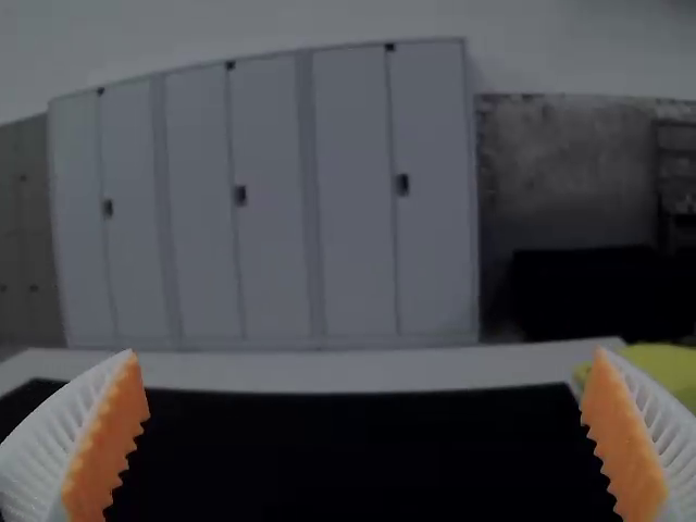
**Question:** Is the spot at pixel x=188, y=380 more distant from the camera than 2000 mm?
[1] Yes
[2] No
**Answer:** 2

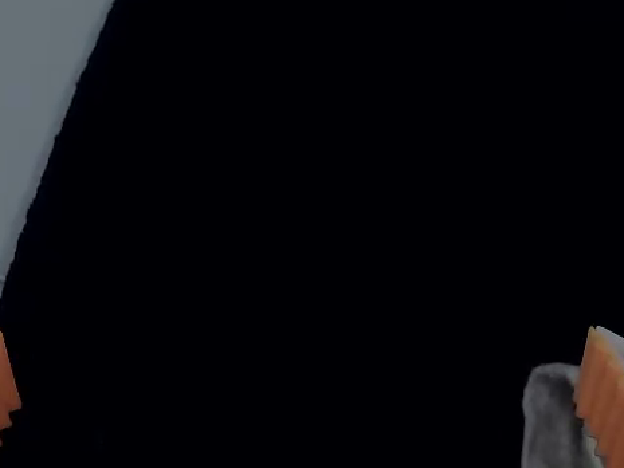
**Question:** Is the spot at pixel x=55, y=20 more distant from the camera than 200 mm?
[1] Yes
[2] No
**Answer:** 1

